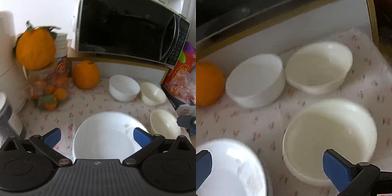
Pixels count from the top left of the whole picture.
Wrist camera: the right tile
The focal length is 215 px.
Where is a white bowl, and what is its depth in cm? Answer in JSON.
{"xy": [255, 84], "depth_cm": 42.1}
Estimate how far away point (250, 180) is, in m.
0.265
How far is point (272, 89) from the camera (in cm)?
35.1
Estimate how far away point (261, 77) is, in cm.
41.9
